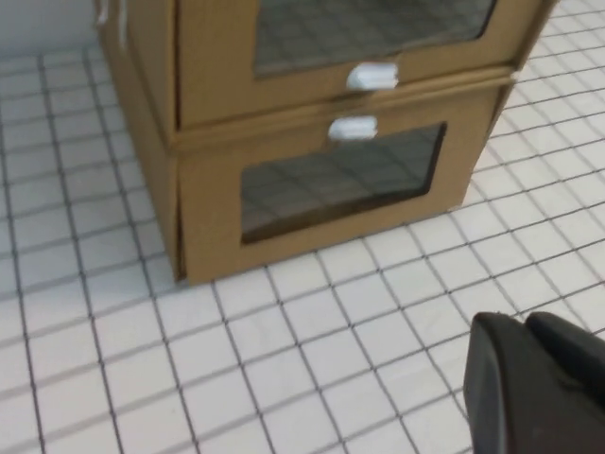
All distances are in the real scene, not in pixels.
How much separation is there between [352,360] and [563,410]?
1.236ft

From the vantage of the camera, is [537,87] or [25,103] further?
[537,87]

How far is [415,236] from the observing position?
53.0 cm

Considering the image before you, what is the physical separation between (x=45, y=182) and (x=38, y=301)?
4.94 inches

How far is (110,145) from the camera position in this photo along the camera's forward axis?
559 mm

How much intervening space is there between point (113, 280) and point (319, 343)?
17.5 centimetres

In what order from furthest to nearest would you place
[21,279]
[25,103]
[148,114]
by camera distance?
[25,103]
[21,279]
[148,114]

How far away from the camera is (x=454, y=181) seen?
20.46 inches

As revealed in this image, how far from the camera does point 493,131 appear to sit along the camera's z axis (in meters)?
0.64

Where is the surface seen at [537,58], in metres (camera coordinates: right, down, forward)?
(0.311, -0.228, 0.747)

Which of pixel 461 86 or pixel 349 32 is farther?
pixel 461 86

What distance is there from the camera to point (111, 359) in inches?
16.83

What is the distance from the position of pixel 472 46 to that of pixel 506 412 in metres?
0.38

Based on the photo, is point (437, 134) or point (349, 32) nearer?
point (349, 32)

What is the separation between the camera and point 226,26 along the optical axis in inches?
12.43

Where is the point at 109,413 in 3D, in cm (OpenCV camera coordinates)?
(-13.1, 12.5, 40.4)

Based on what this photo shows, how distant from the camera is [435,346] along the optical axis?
46.1cm

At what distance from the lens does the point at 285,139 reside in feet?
1.29

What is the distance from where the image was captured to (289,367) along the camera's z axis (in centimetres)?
43.8

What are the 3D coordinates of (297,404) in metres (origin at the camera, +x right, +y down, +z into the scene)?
(0.000, 0.124, 0.421)

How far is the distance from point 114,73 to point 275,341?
0.32m

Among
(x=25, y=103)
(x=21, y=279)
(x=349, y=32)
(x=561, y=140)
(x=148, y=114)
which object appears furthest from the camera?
(x=561, y=140)

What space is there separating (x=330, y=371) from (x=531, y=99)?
446 mm
